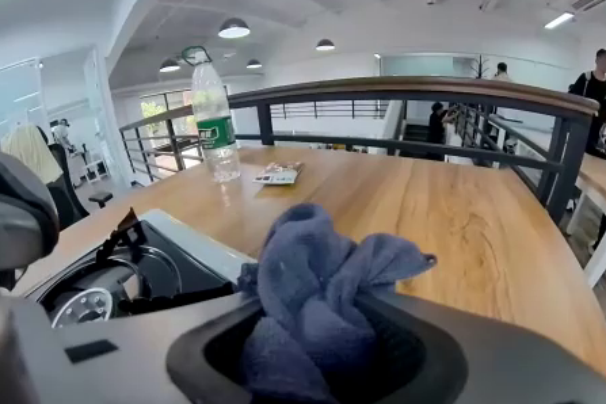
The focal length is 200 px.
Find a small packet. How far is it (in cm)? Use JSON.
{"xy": [278, 172], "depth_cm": 46.9}
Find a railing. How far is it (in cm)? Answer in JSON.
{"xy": [480, 98], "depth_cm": 49.6}
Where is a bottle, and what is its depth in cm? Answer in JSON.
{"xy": [209, 101], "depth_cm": 42.3}
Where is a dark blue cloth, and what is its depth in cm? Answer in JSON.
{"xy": [309, 275], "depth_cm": 8.5}
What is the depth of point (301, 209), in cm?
10.9
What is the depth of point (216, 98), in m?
0.429
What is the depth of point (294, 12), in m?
4.169
